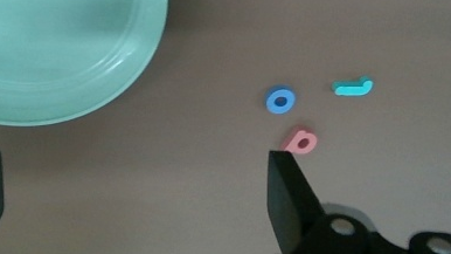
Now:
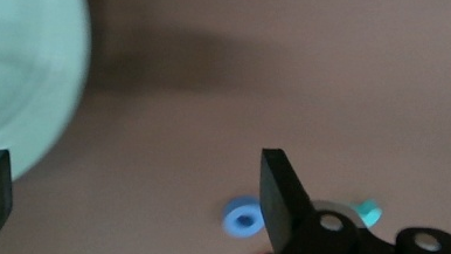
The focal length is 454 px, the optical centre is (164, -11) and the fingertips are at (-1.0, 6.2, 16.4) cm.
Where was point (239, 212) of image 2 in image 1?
[275, 96]
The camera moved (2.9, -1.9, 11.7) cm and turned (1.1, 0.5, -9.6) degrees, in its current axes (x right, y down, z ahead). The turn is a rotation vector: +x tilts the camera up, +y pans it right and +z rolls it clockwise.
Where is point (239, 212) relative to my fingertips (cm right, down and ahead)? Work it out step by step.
In image 1: (275, 96)
Lens distortion: small
Without the rotation = (275, 96) rotated by (-1.1, -0.5, 9.6) degrees = (251, 122)
Disparity in y = 122 − 212 = -90 px
Pixels from centre = 122 − (-11) = 133 px
Depth = (focal length × move down − pixels from centre × move ahead) ÷ disparity = (454 × (-1.9) − 133 × 11.7) ÷ (-90) = (-862.6 − 1556.1) ÷ (-90) = -2418.7 ÷ (-90) = 26.9 cm
Right of the camera = (x − centre x) × depth ÷ focal length = (239 − 164) × 26.9 ÷ 454 = 4.4 cm
Down from the camera = (y − centre y) × depth ÷ focal length = (212 − (-11)) × 26.9 ÷ 454 = 13.2 cm
From the fingertips = (right, down, depth) − fingertips = (4.4, 13.2, 26.9) − (-1.0, 6.2, 16.4) = (5.4, 7.0, 10.5) cm
Is that point where the fingertips would close? no
